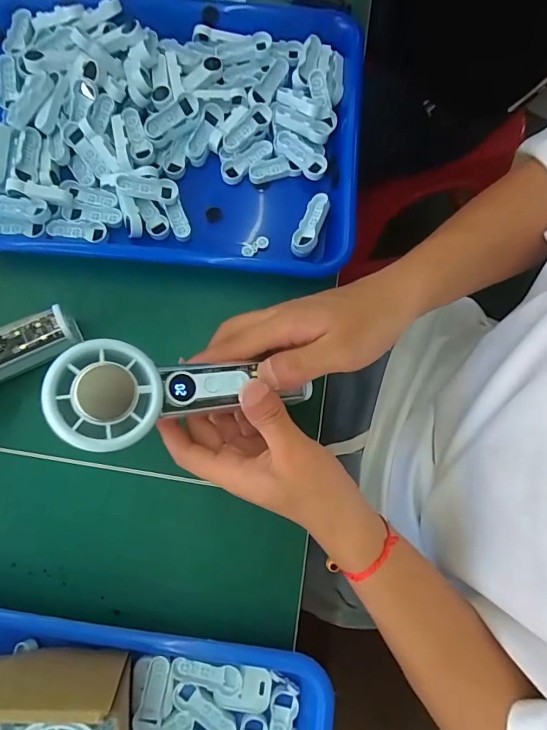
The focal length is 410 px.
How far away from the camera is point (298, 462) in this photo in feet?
0.770

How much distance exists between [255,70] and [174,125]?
100 millimetres

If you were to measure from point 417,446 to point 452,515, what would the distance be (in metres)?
0.074

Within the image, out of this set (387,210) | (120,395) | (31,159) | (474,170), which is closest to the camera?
(120,395)

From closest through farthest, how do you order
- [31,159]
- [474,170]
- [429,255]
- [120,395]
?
[120,395]
[429,255]
[31,159]
[474,170]

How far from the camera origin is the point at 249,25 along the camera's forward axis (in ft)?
1.183

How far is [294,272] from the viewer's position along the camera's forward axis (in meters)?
0.329

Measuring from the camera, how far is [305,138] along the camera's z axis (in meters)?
0.354

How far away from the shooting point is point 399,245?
102.4 centimetres

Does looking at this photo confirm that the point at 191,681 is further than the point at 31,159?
No

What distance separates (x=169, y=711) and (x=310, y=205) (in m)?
0.398

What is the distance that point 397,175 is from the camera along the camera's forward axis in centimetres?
73.1

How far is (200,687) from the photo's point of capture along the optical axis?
285 mm

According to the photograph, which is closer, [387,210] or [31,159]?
[31,159]

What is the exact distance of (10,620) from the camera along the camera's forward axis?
0.885 feet

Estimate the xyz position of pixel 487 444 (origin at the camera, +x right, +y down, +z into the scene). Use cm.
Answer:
(13.6, 5.0, 27.1)

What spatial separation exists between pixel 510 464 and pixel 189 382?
193mm

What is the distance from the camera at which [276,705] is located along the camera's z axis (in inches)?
11.58

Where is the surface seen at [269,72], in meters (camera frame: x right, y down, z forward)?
(-0.005, -0.260, 0.365)

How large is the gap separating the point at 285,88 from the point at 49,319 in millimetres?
285

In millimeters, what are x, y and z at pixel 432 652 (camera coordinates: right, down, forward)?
(95, 173, 254)

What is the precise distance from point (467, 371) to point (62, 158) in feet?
1.216

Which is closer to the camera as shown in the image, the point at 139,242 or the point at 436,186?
the point at 139,242
